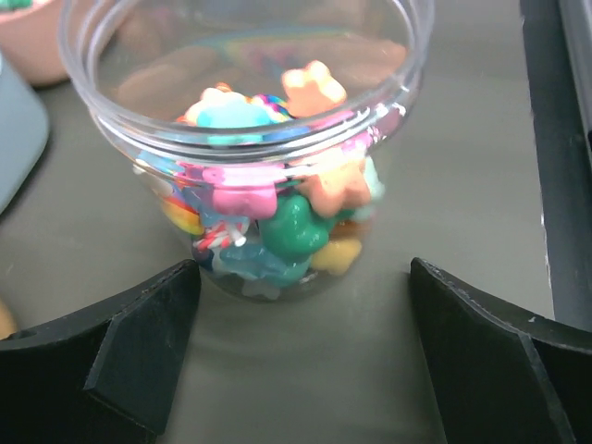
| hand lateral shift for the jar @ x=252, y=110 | left 1.6 centimeters |
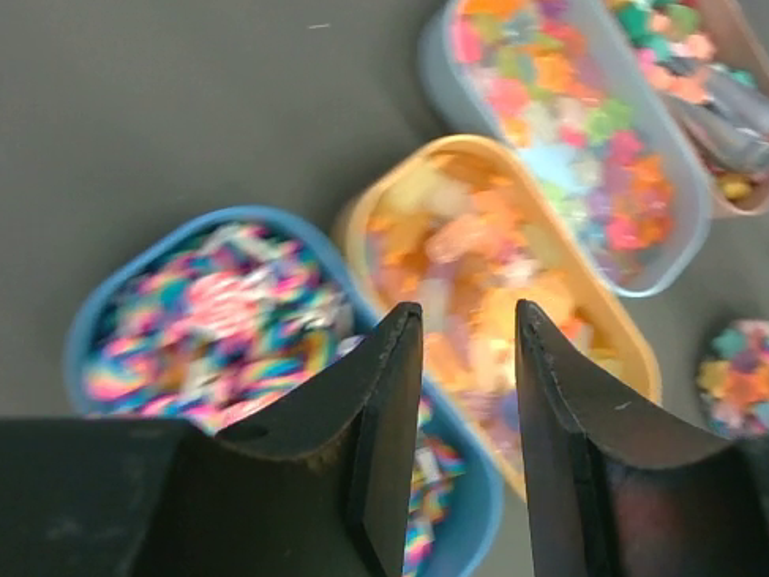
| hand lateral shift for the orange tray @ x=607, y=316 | right 7.6 centimeters |
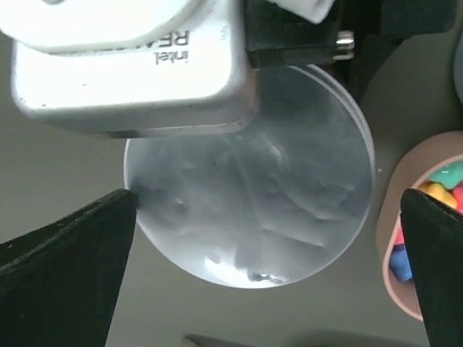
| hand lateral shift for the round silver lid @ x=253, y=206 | left 0.5 centimeters |
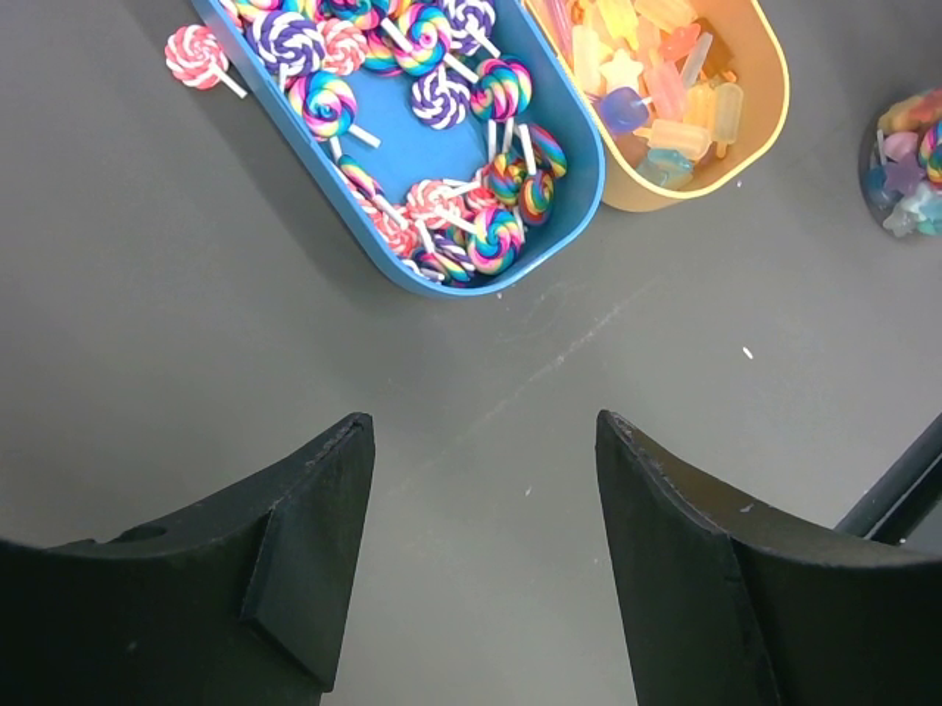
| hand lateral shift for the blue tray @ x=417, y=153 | left 2.9 centimeters |
